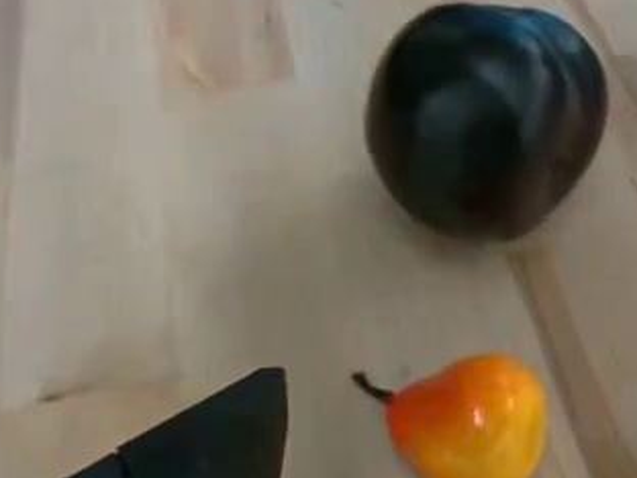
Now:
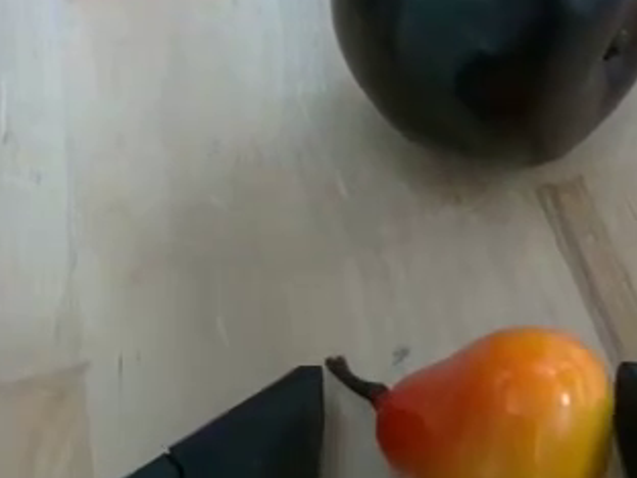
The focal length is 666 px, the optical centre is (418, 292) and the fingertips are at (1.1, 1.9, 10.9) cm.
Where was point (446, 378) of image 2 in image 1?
[433, 388]
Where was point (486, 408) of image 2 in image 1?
[459, 406]
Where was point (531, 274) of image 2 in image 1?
[500, 317]
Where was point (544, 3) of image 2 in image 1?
[505, 138]
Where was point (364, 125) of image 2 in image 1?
[382, 203]
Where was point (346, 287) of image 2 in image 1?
[365, 321]
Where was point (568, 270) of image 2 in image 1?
[528, 315]
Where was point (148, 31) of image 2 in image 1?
[222, 125]
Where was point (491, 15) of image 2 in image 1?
[471, 144]
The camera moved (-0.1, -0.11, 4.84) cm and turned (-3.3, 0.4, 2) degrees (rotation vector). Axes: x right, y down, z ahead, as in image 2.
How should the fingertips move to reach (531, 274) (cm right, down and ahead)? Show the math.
Same point in image 1: (500, 317)
Lens distortion: small
With the camera's turn undone = (500, 317) rotated by (3.3, -0.4, -2) degrees = (495, 276)
Parallax in x = 495 - 531 = -36 px
Pixels from centre = 495 - 418 = 77 px
Depth = (focal length * move right - pixels from centre * move ahead) / parallax = (666 * (-0.1) - 77 * 4.84) / (-36) = (-66.6 - 372.68) / (-36) = -439.28 / (-36) = 12.2 cm
Right of the camera = (x - centre x) * depth / focal length = (531 - 418) * 12.2 / 666 = 2.1 cm
Down from the camera = (y - centre y) * depth / focal length = (274 - 292) * 12.2 / 666 = -0.3 cm
Offset = (right, down, depth) - fingertips = (2.1, -0.3, 12.2) - (1.1, 1.9, 10.9) = (1.0, -2.2, 1.3) cm
Would the fingertips close on that exact spot? no
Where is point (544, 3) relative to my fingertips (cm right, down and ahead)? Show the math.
Same point in image 1: (505, 138)
Lens distortion: small
With the camera's turn undone = (505, 138) rotated by (3.3, -0.4, -2) degrees = (495, 94)
Parallax in y = 94 - 3 = 91 px
Pixels from centre = 94 - 292 = -198 px
Depth = (focal length * move down - pixels from centre * move ahead) / parallax = (666 * (-0.11) - (-198) * 4.84) / 91 = (-73.26 - (-958.32)) / 91 = 885.06 / 91 = 9.7 cm
Right of the camera = (x - centre x) * depth / focal length = (544 - 418) * 9.7 / 666 = 1.8 cm
Down from the camera = (y - centre y) * depth / focal length = (3 - 292) * 9.7 / 666 = -4.2 cm
Offset = (right, down, depth) - fingertips = (1.8, -4.2, 9.7) - (1.1, 1.9, 10.9) = (0.7, -6.1, -1.2) cm
Would the fingertips close on that exact spot? no
